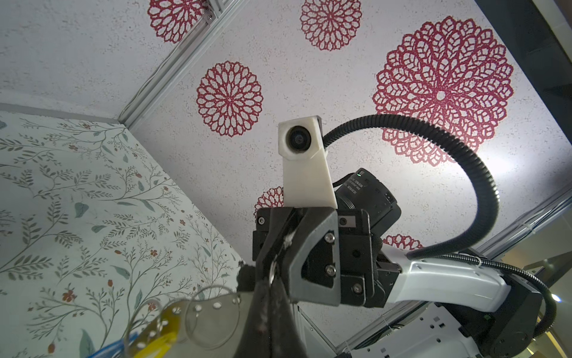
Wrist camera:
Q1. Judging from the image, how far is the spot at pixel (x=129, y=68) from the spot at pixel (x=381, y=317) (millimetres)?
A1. about 1052 millimetres

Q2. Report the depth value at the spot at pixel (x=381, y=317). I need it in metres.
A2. about 0.692 metres

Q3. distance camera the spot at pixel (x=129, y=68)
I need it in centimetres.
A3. about 51.5 centimetres

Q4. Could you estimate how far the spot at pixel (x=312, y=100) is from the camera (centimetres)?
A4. about 60.9 centimetres

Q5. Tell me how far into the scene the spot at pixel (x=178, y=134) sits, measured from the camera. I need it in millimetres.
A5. about 650 millimetres

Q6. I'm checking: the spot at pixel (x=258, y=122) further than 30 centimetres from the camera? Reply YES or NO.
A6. YES

